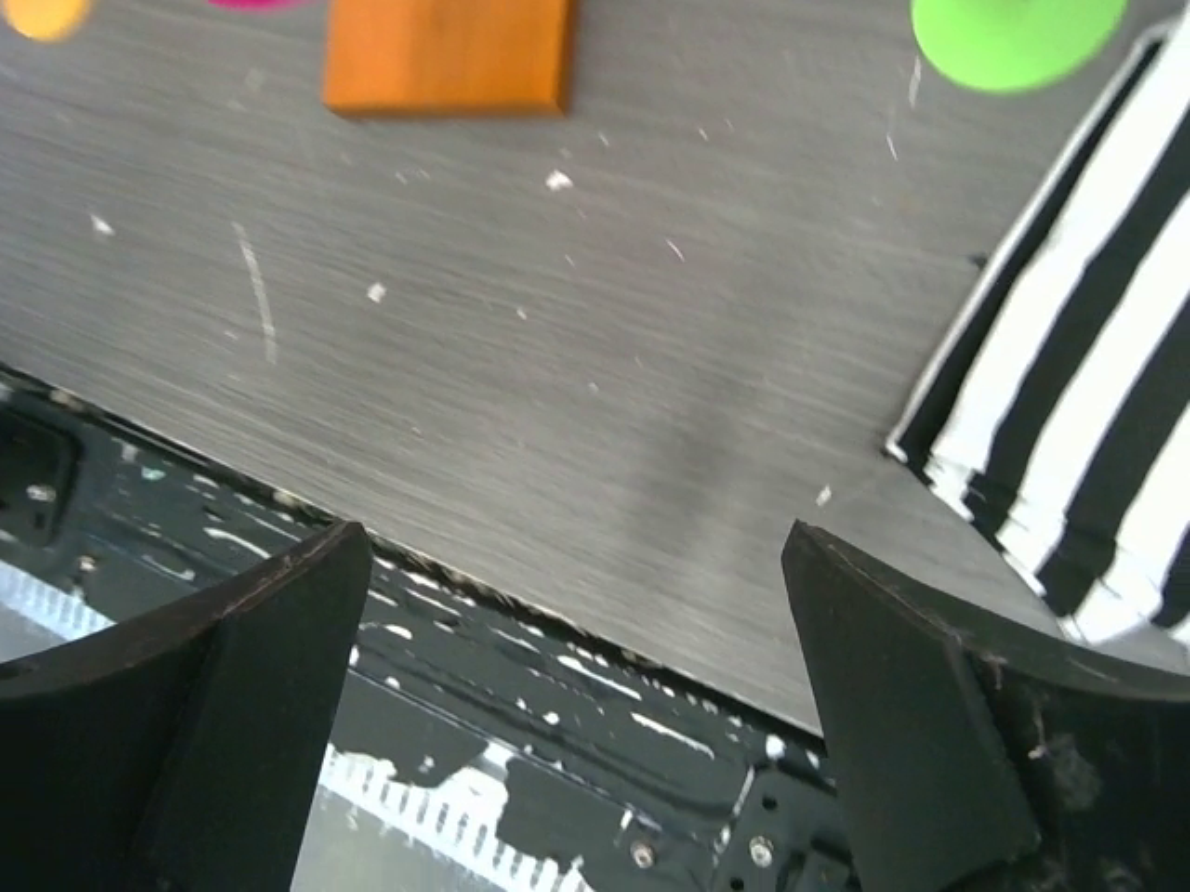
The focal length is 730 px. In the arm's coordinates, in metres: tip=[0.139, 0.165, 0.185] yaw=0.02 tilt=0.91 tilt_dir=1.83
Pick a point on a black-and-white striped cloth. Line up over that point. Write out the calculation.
Black-and-white striped cloth: pixel (1044, 426)
Going straight down, the gripper lands at: (703, 493)
Gap right in the picture ≈ 0.130 m
Gap up in the picture ≈ 0.027 m
Picture right, in the arm's axes = (cos(yaw), sin(yaw)) = (cos(0.02), sin(0.02)) = (1.000, 0.020)
Picture up, in the arm's axes = (-sin(yaw), cos(yaw)) = (-0.020, 1.000)
Move = gap right · picture right + gap up · picture up = 0.130 · (1.000, 0.020) + 0.027 · (-0.020, 1.000) = (0.129, 0.030) m
Goal = tip + move = (0.139, 0.165) + (0.129, 0.030) = (0.268, 0.195) m
Distance to move = √(0.129² + 0.030²) = 0.132 m
Lined up before moving (within 0.02 m)? 0.132 ≥ 0.02, so no
